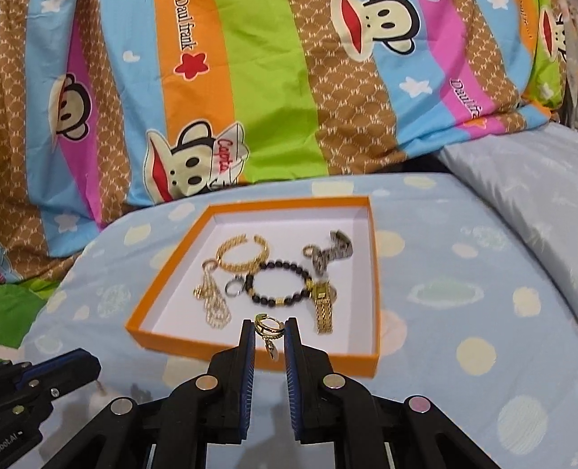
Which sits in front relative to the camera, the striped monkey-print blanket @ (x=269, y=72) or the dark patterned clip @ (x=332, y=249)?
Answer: the dark patterned clip
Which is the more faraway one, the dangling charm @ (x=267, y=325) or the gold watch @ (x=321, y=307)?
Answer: the gold watch
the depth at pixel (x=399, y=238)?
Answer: 28.9 centimetres
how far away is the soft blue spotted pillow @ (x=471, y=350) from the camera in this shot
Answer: 16.7 centimetres
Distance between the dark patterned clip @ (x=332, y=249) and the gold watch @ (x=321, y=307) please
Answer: 7.3 centimetres
